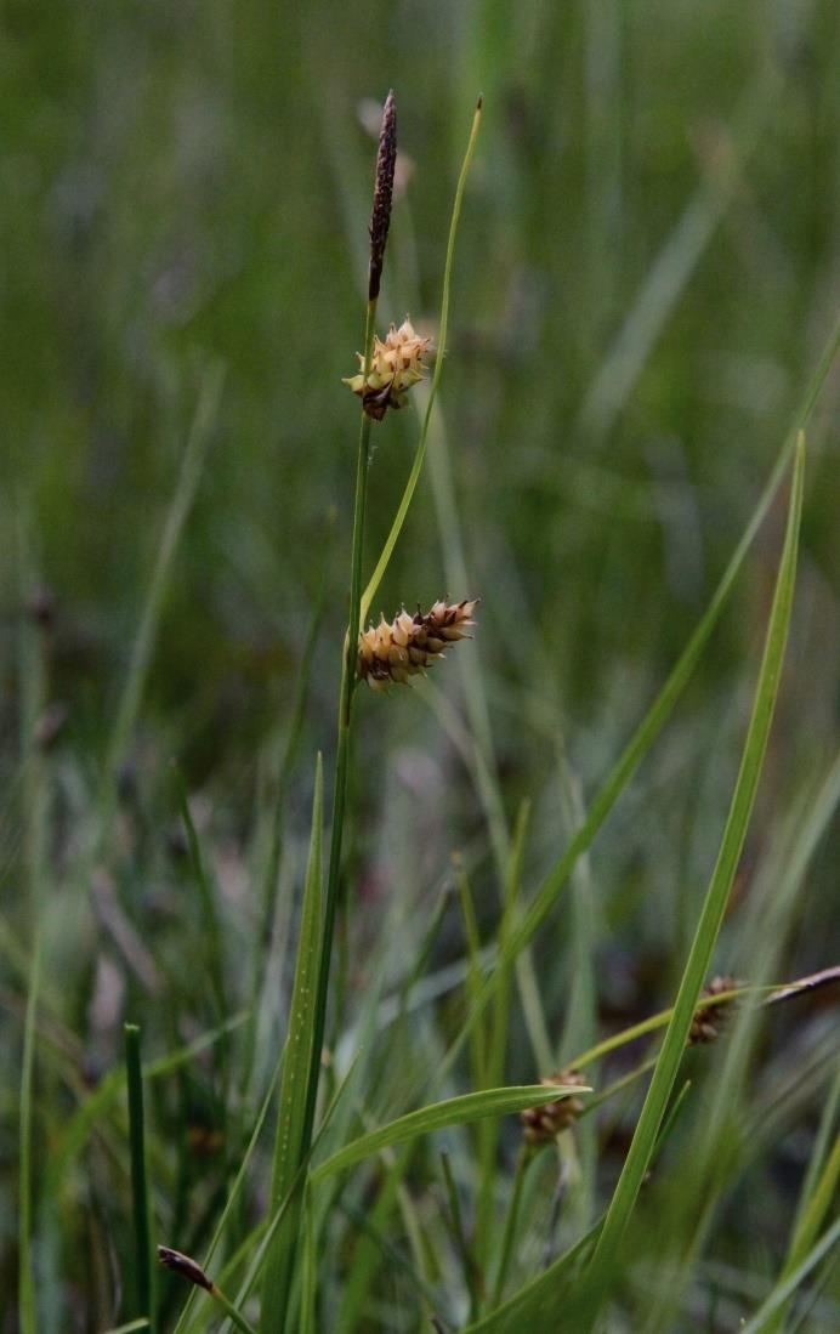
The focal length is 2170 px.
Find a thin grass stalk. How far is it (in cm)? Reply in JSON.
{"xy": [355, 612], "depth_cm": 20.0}
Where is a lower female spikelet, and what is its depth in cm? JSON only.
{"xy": [410, 642], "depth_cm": 19.5}
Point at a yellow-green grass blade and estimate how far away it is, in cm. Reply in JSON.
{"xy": [707, 915], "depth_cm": 20.8}
